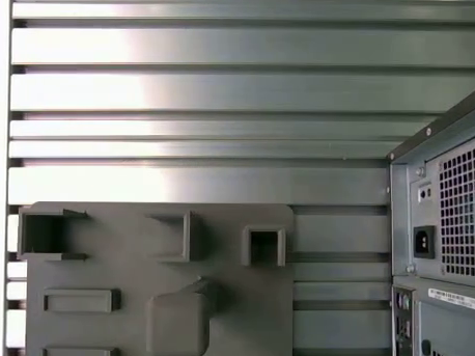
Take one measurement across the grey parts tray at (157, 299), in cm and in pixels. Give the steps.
Physical span ≈ 21.6 cm
Edge pixels: (27, 331), (291, 331)
Apparent span = 291 - 27 = 264 px
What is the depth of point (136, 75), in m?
0.346
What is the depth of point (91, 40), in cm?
34.6
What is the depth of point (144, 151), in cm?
34.4
